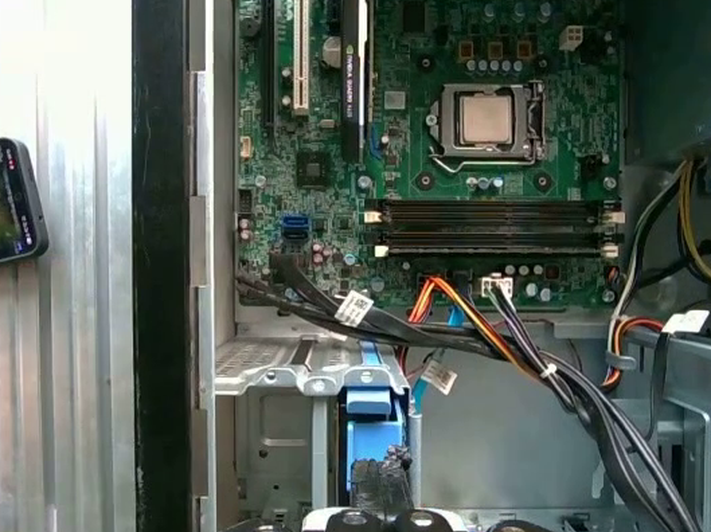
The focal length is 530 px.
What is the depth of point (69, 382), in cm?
35.7
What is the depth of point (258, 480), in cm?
35.4
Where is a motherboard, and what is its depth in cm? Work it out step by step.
Location: (430, 93)
Endpoints: (238, 127), (620, 127)
Size in pixels = 620 - 238 = 382 px
Actual size ≈ 24.4 cm
Distance from the camera = focal length * actual size / size in pixels = 530 * 24.4 / 382 = 33.9 cm
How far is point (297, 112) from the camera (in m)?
0.329
